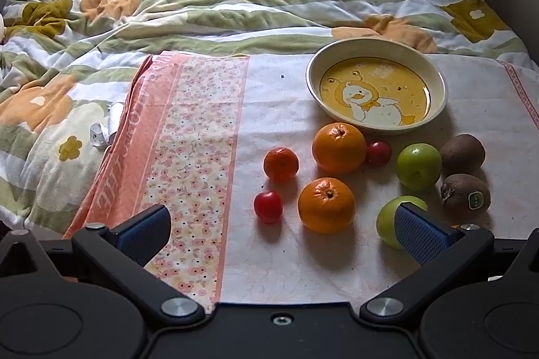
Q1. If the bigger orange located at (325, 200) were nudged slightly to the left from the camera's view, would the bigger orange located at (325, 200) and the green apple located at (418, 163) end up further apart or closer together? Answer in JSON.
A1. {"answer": "further apart"}

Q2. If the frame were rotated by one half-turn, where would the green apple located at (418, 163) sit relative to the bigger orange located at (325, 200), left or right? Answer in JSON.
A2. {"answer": "left"}

